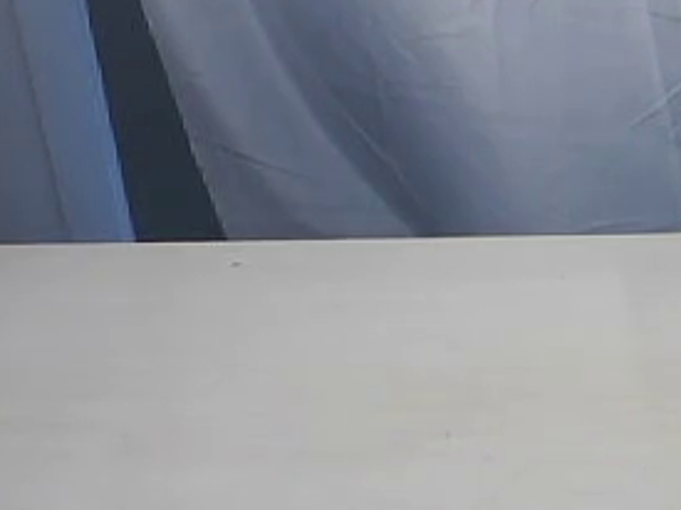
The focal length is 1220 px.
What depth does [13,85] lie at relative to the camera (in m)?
1.148

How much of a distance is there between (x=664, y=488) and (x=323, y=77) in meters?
0.524

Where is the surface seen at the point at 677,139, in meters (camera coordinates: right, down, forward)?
(0.224, -0.077, 0.801)

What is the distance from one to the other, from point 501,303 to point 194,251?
0.194 m

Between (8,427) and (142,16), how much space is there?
0.524 m

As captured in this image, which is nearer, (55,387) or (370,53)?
(55,387)

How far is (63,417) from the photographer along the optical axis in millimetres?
554

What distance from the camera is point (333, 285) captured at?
65.2cm

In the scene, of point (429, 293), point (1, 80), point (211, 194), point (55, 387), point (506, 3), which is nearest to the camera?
point (55, 387)

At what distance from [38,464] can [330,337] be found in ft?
0.493

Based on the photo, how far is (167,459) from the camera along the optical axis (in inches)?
20.17

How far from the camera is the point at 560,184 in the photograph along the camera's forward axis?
2.793 feet

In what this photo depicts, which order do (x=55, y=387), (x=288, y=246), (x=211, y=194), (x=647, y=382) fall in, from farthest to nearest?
(x=211, y=194) > (x=288, y=246) > (x=55, y=387) > (x=647, y=382)

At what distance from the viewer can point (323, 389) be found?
0.552 m

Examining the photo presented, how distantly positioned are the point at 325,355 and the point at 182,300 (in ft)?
0.348

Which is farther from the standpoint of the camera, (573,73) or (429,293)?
(573,73)

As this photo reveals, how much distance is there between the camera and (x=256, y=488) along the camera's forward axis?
1.589ft

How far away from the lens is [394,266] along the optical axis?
2.190 feet

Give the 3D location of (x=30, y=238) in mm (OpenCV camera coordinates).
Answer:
(-293, -14, 1208)

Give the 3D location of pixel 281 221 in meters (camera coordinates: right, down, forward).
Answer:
(-0.048, -0.027, 1.015)

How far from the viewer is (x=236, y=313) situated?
2.077ft

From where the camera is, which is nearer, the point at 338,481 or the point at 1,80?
the point at 338,481

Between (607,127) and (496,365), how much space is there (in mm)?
314
